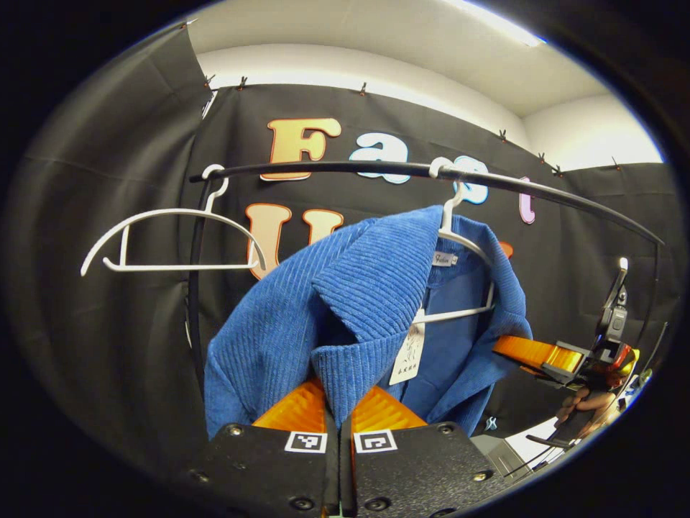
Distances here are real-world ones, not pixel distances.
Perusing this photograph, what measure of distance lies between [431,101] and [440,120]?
172 mm

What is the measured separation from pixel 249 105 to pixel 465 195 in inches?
40.08

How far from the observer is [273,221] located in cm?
74.7

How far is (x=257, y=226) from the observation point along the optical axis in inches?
29.28

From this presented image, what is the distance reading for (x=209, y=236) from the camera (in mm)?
740

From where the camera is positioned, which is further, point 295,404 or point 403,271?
point 403,271

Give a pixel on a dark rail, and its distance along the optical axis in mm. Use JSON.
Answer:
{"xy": [384, 169], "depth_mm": 242}

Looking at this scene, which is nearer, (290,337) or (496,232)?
(290,337)

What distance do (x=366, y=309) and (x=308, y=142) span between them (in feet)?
2.754

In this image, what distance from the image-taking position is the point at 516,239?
87.8 cm

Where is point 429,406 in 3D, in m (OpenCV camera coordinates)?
(0.115, 0.225, 0.236)

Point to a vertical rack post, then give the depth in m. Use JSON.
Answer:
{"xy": [194, 288], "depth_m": 0.317}

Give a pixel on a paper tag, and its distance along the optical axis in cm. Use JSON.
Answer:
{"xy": [407, 352], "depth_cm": 22.2}

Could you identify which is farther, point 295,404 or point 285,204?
point 285,204

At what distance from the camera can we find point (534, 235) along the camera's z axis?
902 mm

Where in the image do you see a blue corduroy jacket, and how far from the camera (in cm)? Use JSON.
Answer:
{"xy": [284, 316], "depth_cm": 12.1}

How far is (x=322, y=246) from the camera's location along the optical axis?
14.8 centimetres

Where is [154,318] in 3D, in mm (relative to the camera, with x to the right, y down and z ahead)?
(-689, 240, 591)

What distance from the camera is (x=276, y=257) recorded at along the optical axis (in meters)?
0.758

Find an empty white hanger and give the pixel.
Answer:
(168, 241)

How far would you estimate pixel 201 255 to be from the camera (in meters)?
0.735

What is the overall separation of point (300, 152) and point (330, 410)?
2.828 ft
